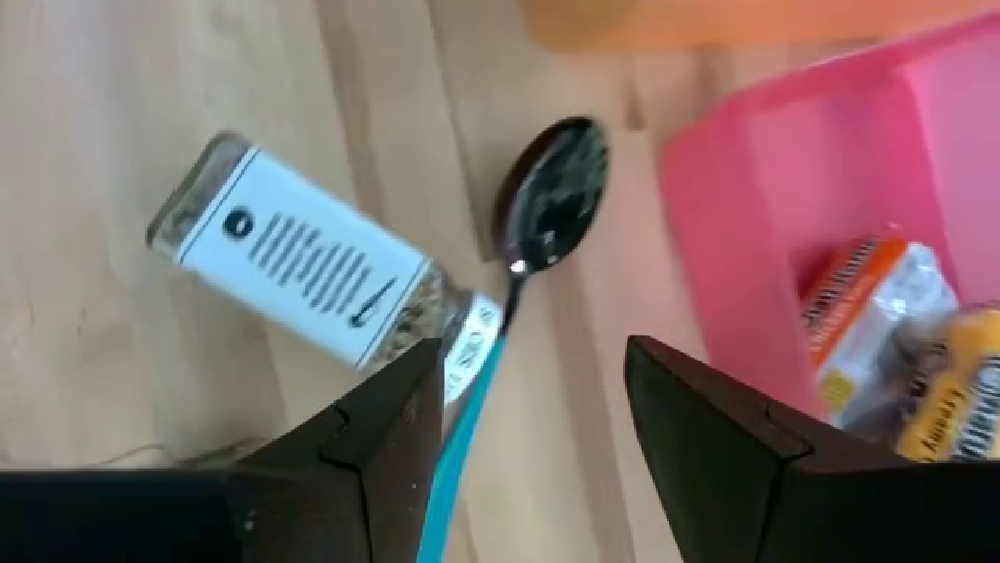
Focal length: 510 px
Question: If x were measured leftward from the right edge, which of the seasoning jar and the image centre would have the higher x, the object or the centre?
Answer: The object.

Question: For someone facing the lens head-on, which arm, right or left, could reach the seasoning jar without crossing their body?
Answer: Right.

